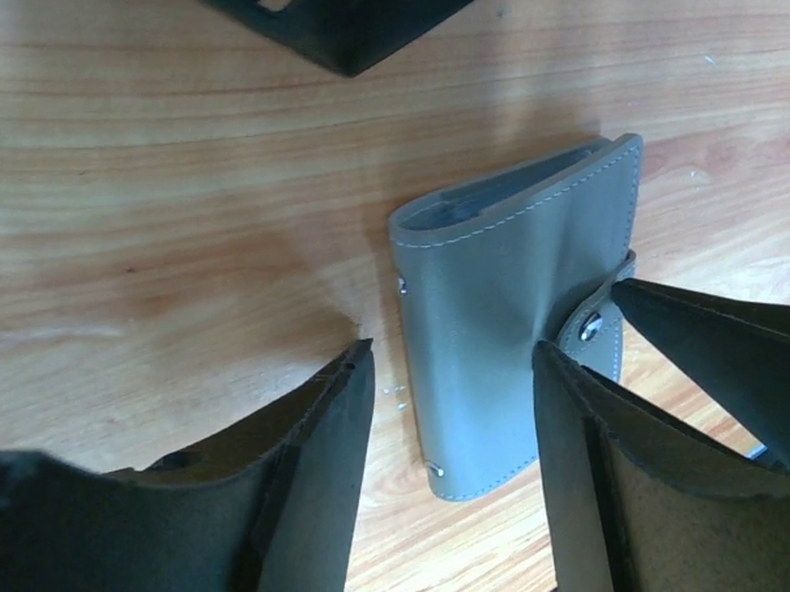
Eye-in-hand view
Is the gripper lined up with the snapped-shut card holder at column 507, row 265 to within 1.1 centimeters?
no
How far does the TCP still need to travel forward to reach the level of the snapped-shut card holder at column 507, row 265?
Estimated 0.4 inches.
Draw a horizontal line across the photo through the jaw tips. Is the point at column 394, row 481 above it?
No.
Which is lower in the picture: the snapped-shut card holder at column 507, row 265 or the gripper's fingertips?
The gripper's fingertips are lower in the picture.
